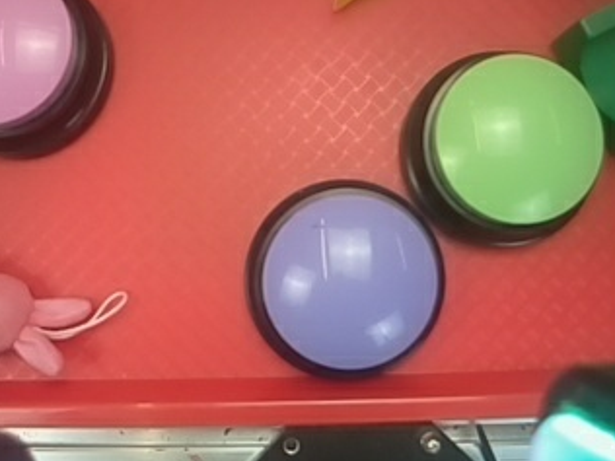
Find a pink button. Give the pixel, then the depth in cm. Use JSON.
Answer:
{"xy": [4, 53], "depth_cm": 26.5}

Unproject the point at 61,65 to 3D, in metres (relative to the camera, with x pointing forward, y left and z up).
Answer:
(0.268, 0.104, 0.070)

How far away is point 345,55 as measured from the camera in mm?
302

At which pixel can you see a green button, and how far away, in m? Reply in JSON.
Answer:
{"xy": [512, 144], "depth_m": 0.265}

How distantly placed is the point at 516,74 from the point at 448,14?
5.6 centimetres

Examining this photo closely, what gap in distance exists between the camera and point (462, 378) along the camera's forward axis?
287 mm

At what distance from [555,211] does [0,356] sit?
0.818 ft

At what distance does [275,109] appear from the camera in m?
0.299

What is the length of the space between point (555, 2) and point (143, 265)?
9.12 inches

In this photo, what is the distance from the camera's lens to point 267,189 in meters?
0.295

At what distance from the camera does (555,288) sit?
0.296 metres

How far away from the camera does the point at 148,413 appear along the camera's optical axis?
0.897 ft

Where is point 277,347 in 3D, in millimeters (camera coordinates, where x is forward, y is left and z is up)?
(267, 13, -48)

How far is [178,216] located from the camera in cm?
29.3

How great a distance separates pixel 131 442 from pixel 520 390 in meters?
0.176

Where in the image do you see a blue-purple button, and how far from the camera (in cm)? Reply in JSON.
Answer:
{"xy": [347, 277], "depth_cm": 25.5}

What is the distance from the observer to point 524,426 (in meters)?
0.289
